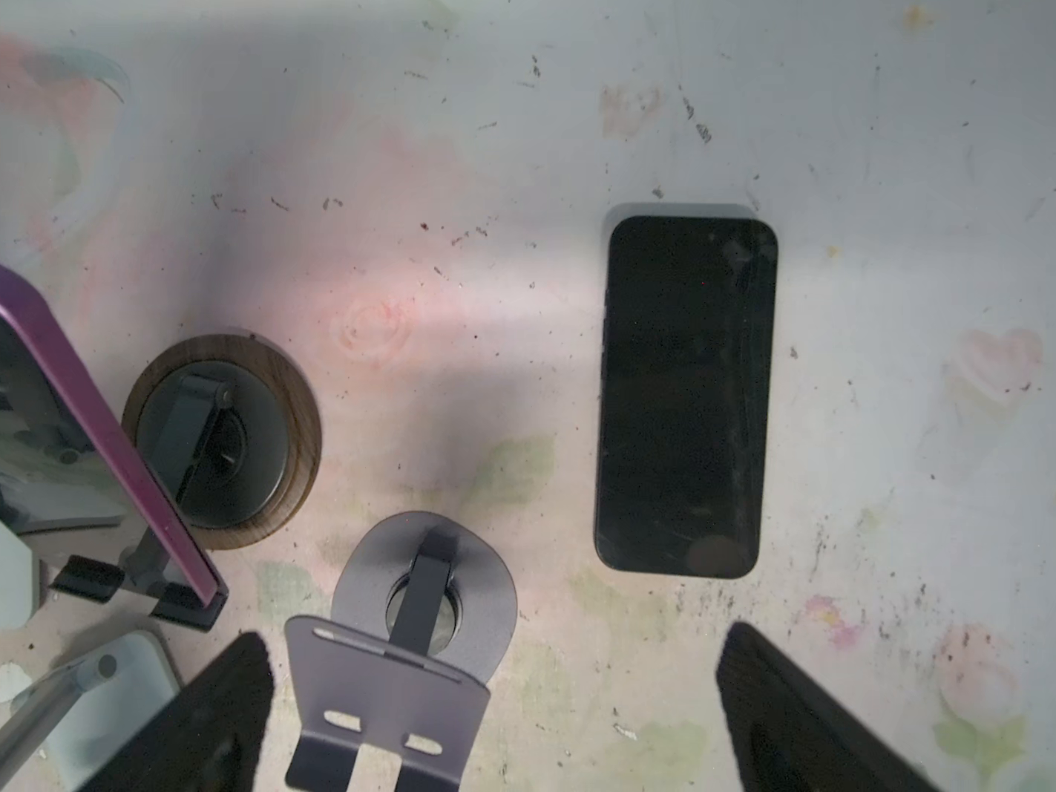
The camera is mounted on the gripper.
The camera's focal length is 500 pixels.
Query: Tell me how wide the dark phone at pixel (691, 267) is.
a. 12.2cm
b. 20.8cm
c. 7.2cm
d. 4.2cm
Result: c
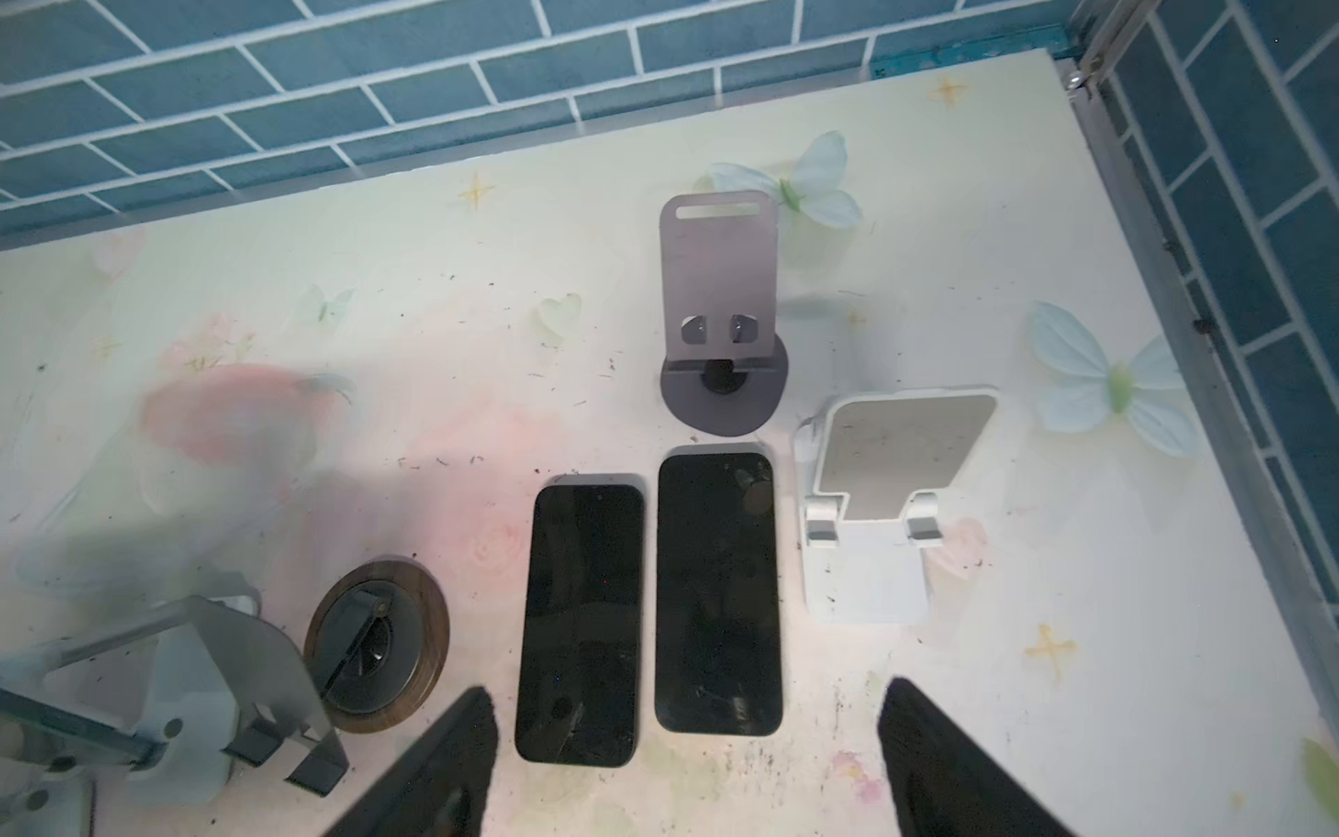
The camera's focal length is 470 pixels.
Query: Tell me how wide the phone at pixel (583, 591) is.
a. 4.5cm
b. 7.1cm
Result: b
